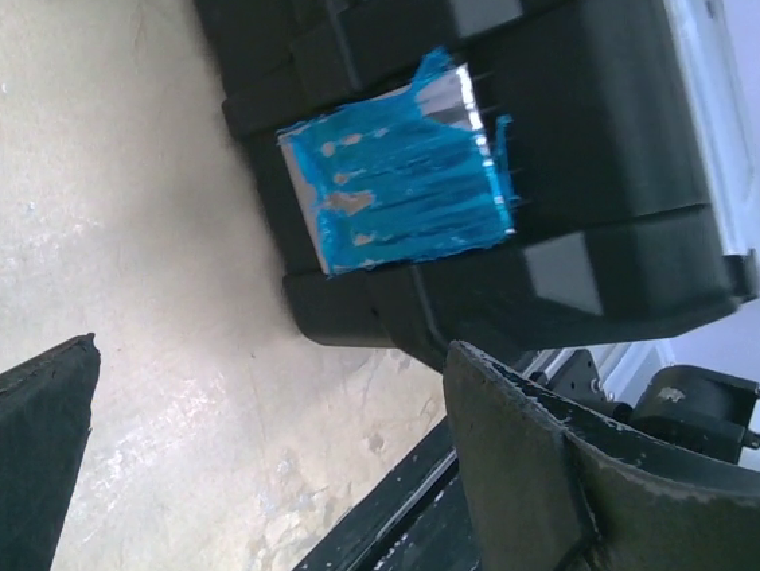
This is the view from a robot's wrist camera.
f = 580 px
To grab the blue latch at (397, 186), do I steer left or right? right
Advance the TCP 5.8 centimetres along its approach direction: would it remain short of the blue latch at (397, 186)? Return a boolean. true
